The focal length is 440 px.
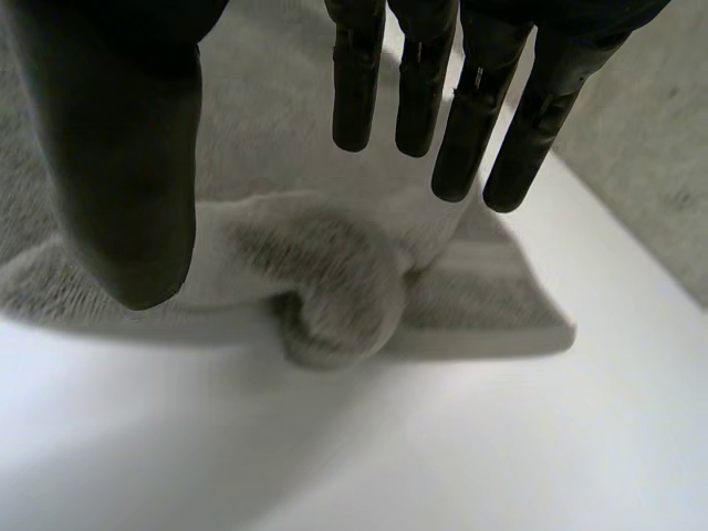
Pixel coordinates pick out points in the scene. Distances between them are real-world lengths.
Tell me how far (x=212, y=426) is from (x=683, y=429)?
0.373 metres

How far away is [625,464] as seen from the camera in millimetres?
283

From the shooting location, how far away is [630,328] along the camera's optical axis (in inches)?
16.31

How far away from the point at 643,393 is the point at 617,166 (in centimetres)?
37.9

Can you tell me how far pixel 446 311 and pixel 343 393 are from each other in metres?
0.100

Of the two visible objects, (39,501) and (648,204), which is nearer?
(39,501)

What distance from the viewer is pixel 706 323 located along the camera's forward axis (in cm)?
53.5

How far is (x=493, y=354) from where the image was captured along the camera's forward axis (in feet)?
0.920

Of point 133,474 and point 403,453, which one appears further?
point 403,453

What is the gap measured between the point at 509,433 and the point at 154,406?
0.624ft

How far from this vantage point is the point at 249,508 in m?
0.162

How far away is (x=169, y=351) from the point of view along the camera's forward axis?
0.602 feet

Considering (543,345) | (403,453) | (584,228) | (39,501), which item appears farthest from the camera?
(584,228)

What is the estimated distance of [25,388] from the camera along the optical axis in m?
0.153

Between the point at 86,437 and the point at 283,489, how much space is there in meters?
0.075

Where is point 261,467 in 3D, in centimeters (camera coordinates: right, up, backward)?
(-3.5, -8.2, -17.3)

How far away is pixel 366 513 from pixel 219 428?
71mm

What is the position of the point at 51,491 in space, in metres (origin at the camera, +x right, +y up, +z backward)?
(-0.097, -0.074, -0.140)

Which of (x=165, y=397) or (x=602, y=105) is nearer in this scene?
(x=165, y=397)

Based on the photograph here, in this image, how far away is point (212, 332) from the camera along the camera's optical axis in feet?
0.652

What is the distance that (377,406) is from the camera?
0.713ft

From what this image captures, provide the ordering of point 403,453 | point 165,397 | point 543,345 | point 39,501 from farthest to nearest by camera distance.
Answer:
point 543,345
point 403,453
point 165,397
point 39,501

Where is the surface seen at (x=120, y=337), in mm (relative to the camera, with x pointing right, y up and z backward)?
(-94, -31, -177)
